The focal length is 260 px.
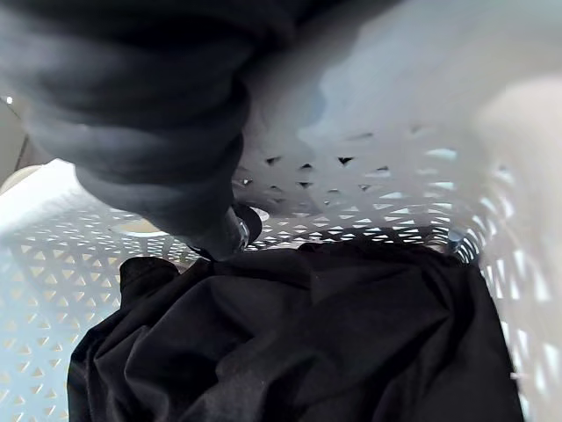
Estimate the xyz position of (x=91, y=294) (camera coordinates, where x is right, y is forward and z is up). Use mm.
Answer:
(-155, 223, -62)

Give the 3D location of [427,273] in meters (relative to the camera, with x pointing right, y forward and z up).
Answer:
(0.068, 0.118, -0.024)

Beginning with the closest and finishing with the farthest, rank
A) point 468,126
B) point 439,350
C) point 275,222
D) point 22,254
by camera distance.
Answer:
1. point 468,126
2. point 439,350
3. point 275,222
4. point 22,254

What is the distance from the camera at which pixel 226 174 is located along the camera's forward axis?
80 millimetres

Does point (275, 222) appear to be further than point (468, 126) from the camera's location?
Yes

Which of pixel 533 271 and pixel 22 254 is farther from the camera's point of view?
pixel 22 254

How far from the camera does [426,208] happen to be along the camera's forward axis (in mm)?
116

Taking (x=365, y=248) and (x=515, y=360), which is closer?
(x=515, y=360)

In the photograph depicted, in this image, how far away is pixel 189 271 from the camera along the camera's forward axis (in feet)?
0.505

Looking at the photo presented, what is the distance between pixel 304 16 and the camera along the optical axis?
0.047 m

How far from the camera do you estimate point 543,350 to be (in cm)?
7.1

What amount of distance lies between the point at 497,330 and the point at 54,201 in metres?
0.197

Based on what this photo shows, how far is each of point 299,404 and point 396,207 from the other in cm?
8.6

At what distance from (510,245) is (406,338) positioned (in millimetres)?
47

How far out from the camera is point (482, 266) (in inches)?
4.47

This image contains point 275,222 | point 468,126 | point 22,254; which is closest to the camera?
point 468,126

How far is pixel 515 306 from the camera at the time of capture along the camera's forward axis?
87 millimetres

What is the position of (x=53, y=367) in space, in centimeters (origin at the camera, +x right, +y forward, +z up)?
(-16.9, 19.8, -11.2)

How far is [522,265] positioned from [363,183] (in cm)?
5.5

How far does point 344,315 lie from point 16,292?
0.242 metres

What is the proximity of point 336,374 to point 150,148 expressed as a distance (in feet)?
0.303

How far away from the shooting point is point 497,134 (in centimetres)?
6.8

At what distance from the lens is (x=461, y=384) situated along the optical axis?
85 millimetres
